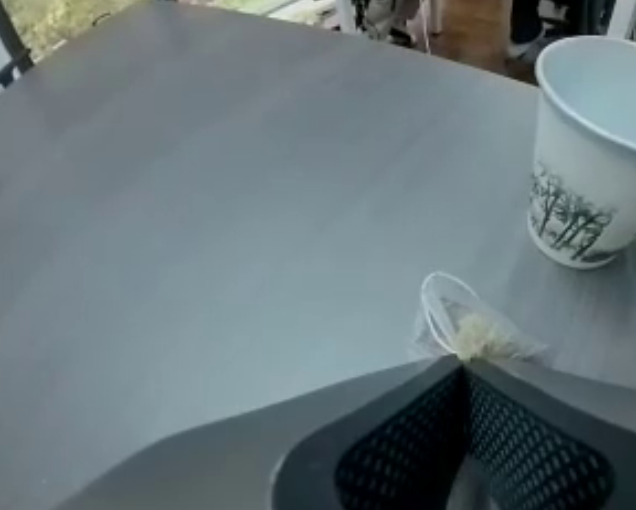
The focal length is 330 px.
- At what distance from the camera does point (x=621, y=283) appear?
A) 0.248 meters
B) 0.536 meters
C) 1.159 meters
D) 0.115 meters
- D
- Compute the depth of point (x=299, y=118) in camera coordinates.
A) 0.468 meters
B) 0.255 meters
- B
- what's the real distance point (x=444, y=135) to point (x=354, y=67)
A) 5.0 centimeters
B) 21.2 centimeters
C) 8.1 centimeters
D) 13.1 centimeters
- D
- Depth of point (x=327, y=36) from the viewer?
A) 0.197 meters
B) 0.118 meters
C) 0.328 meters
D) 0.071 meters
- C
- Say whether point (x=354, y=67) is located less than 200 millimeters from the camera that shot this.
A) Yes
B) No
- B
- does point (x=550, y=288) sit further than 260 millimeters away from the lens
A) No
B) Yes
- A
